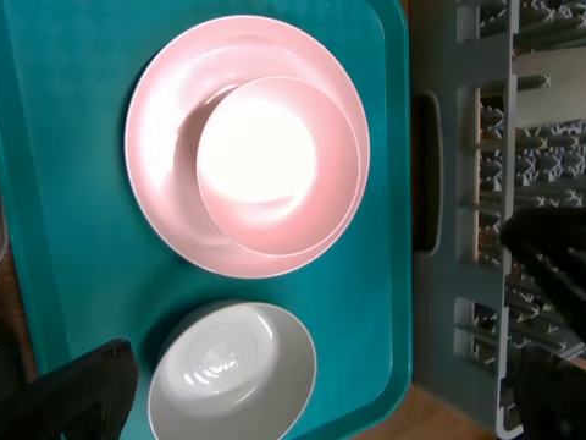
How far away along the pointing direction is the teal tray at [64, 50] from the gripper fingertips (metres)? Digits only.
0.187
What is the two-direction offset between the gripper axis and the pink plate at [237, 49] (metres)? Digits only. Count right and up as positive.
-0.064, 0.058
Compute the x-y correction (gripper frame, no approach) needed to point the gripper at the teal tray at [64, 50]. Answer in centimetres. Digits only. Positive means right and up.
-15.8, 6.0
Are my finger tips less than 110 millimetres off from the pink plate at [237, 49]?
No
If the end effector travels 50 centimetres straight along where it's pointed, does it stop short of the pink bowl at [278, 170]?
No
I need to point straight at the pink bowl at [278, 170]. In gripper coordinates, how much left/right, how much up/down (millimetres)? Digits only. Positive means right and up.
-38, -29
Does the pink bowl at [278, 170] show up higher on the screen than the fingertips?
Yes
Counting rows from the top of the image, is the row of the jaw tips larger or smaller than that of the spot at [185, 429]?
Smaller
